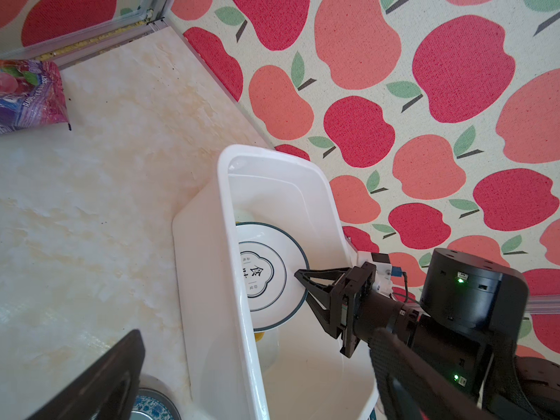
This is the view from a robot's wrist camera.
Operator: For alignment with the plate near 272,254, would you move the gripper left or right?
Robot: The answer is right.
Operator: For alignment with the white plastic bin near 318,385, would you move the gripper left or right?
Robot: The answer is right.
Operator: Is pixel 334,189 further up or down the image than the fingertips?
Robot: Pixel 334,189 is further up in the image.
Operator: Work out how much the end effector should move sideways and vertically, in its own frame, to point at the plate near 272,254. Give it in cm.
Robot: You'd move 1.9 centimeters to the right and 13.4 centimeters down.
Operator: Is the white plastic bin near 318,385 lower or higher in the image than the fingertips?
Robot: In the image, the white plastic bin near 318,385 appears lower than the fingertips.
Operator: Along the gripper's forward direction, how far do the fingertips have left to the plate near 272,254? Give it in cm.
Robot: Roughly 22.4 centimeters.
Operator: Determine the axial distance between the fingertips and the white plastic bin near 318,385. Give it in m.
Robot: Still 0.137 meters.
